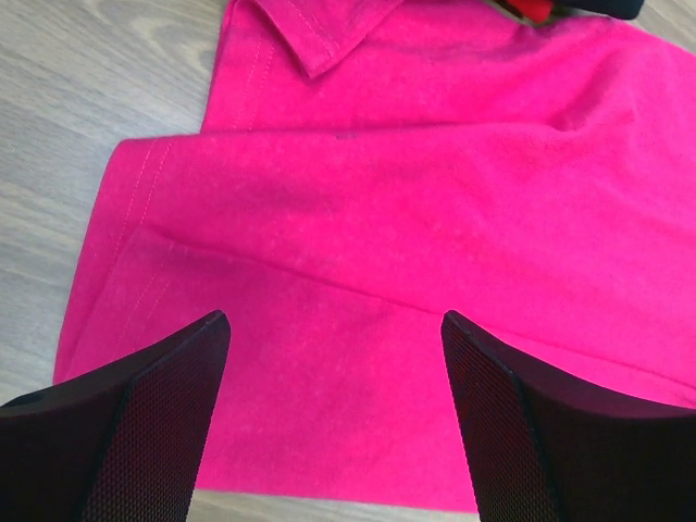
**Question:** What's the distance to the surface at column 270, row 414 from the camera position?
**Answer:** approximately 8.7 inches

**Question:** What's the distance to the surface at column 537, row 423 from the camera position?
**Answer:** approximately 2.9 inches

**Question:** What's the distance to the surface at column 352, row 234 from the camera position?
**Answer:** approximately 8.9 inches

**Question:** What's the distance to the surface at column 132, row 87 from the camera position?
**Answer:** approximately 7.6 inches

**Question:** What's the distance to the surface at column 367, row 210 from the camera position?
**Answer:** approximately 8.9 inches

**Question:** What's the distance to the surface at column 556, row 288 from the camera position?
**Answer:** approximately 10.6 inches

